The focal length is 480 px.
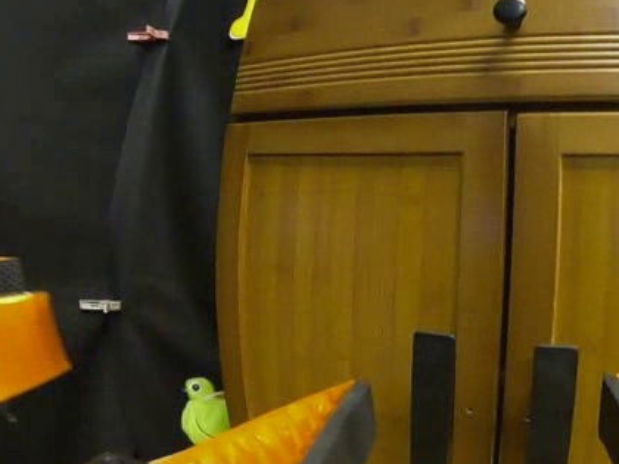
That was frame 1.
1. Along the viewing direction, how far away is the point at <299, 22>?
I'd say 17 inches.
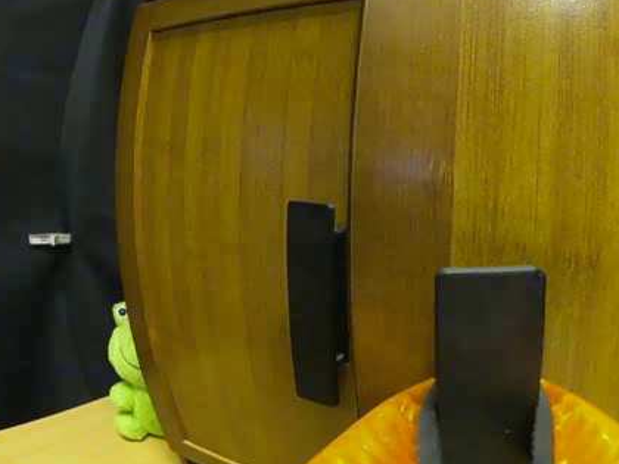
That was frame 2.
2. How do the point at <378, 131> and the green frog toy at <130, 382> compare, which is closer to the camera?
Going with the point at <378, 131>.
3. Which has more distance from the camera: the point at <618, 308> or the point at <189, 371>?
I'd go with the point at <189, 371>.
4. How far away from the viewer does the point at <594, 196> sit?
About 5 inches from the camera.
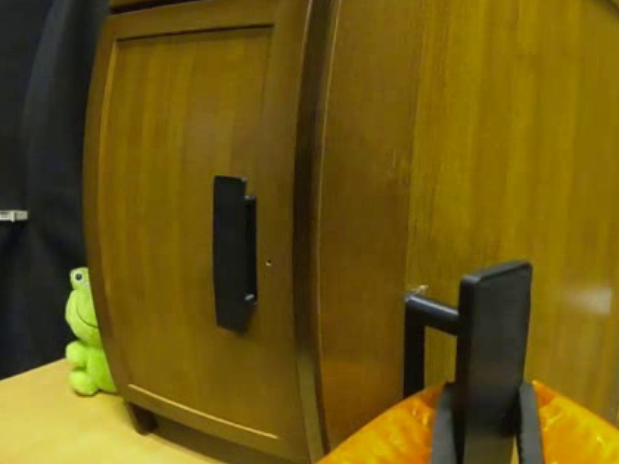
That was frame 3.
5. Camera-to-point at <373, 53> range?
That's 5 inches.
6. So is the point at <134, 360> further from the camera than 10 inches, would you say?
yes
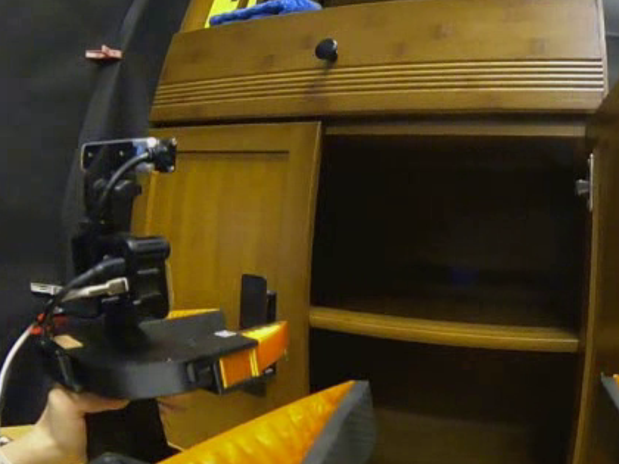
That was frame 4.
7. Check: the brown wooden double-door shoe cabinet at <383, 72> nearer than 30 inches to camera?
yes
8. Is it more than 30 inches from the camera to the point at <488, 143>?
no
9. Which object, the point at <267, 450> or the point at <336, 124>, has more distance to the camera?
That would be the point at <336, 124>.
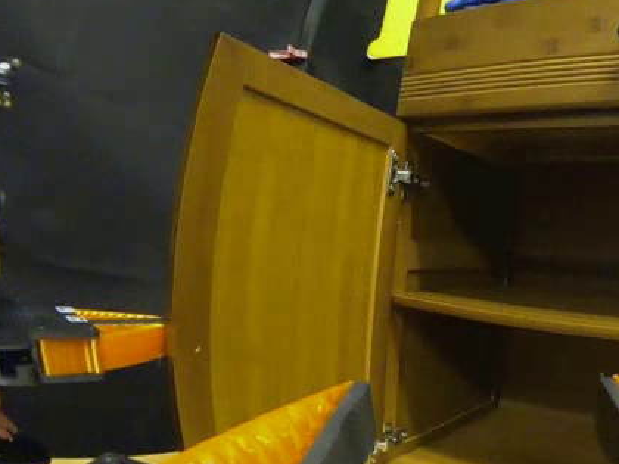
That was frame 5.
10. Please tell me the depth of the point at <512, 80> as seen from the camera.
The point at <512, 80> sits about 16 inches away.
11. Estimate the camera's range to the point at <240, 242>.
Maybe 16 inches.
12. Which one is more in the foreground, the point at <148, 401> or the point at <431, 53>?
It's the point at <431, 53>.
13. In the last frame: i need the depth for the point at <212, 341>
15 inches from the camera.
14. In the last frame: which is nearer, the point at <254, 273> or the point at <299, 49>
The point at <254, 273> sits closer.
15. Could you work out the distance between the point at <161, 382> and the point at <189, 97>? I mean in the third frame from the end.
Somewhere around 14 inches.
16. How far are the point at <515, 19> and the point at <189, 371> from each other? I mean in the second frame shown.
Somewhere around 16 inches.
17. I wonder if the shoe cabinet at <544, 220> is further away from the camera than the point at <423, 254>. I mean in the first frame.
no
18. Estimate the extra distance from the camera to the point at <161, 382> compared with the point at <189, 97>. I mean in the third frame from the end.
Approximately 4 inches.
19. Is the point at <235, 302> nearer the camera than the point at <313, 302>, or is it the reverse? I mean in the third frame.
The point at <313, 302> is the nearer one.
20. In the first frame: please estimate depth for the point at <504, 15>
Roughly 11 inches from the viewpoint.
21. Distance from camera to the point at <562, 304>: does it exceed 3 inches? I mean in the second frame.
yes
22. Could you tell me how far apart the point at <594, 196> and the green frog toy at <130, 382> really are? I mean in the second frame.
roughly 25 inches
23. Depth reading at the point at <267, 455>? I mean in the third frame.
About 22 inches.
